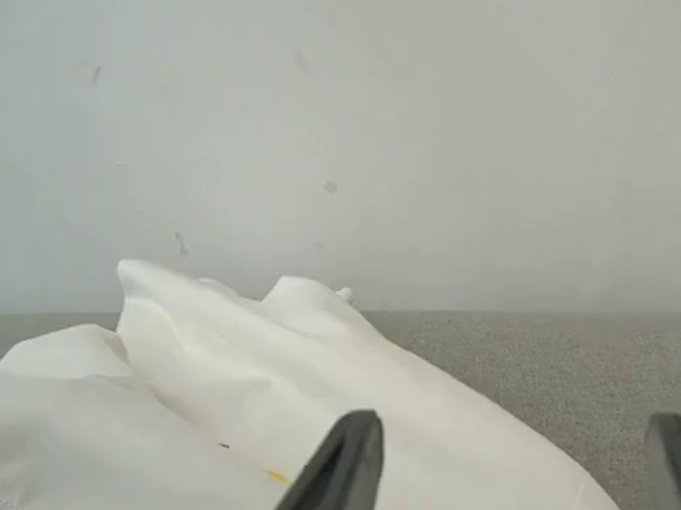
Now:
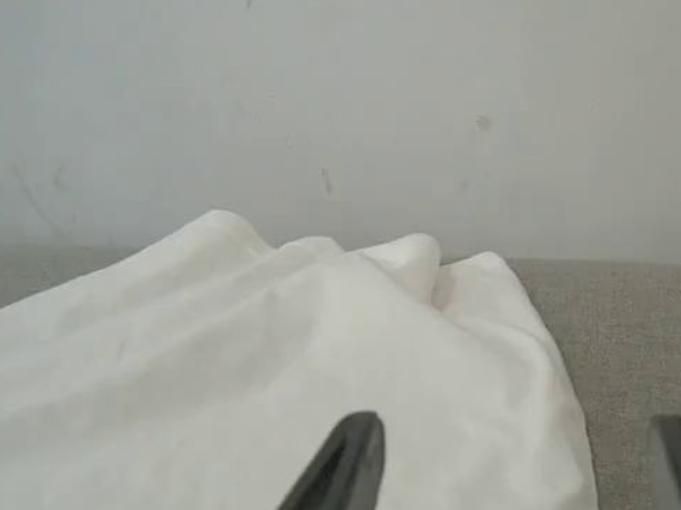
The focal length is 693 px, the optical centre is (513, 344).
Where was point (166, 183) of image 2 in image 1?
[16, 250]
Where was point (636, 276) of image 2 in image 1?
[467, 323]
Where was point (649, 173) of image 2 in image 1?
[487, 230]
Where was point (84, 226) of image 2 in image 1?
out of view
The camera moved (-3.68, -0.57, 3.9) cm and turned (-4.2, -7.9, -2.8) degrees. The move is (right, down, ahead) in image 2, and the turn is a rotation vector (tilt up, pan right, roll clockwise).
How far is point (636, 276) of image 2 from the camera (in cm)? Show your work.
In image 1: (467, 323)
Lens distortion: small
Corrected for the turn = (467, 323) rotated by (4.2, 7.9, 2.8) degrees = (565, 272)
Parallax in x = 565 - 636 = -71 px
Pixels from centre = 565 - 513 = 52 px
Depth = (focal length * move right - pixels from centre * move ahead) / parallax = (693 * (-3.68) - 52 * 3.9) / (-71) = (-2550.24 - 202.8) / (-71) = -2753.04 / (-71) = 38.8 cm
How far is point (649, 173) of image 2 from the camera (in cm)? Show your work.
In image 1: (487, 230)
Lens distortion: small
Corrected for the turn = (487, 230) rotated by (4.2, 7.9, 2.8) degrees = (590, 178)
Parallax in x = 590 - 649 = -59 px
Pixels from centre = 590 - 513 = 77 px
Depth = (focal length * move right - pixels from centre * move ahead) / parallax = (693 * (-3.68) - 77 * 3.9) / (-59) = (-2550.24 - 300.3) / (-59) = -2850.54 / (-59) = 48.3 cm
